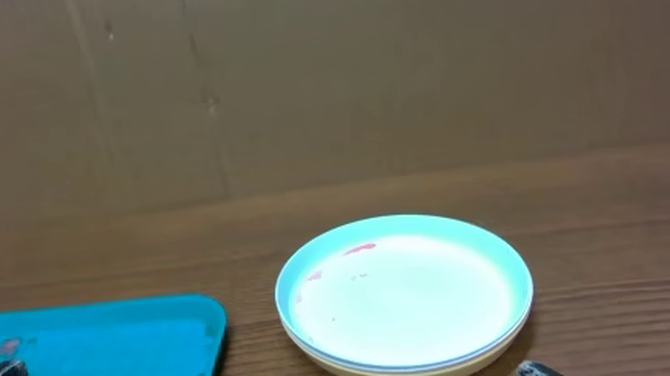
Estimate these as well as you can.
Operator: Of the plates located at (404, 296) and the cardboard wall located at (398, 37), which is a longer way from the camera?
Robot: cardboard wall
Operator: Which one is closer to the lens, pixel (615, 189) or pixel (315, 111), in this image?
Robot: pixel (615, 189)
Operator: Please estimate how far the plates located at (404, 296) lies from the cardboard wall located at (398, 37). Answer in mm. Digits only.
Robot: 300
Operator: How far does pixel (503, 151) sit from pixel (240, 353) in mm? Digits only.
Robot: 397
